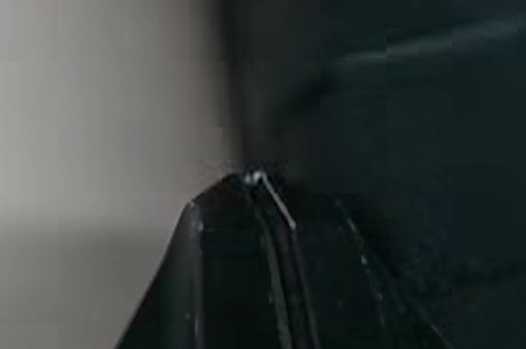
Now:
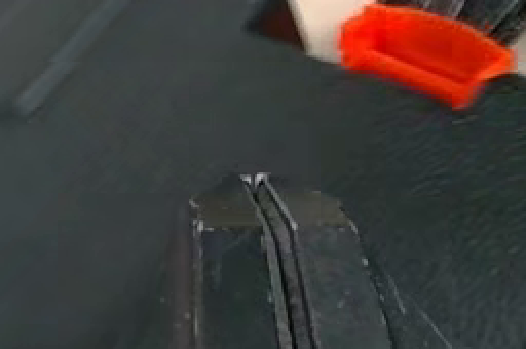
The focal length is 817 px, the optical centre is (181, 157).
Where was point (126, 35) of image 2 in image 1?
out of view
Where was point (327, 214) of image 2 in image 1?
on the gripper
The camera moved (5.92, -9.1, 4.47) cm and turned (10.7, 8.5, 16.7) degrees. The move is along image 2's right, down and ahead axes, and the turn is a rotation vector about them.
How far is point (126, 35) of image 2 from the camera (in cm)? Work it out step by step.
In image 1: out of view, so can't triangulate
Estimated depth ≈ 14.1 cm
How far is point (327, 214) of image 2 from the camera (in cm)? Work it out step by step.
In image 1: it moves with the camera, so can't triangulate
Estimated depth ≈ 8.9 cm
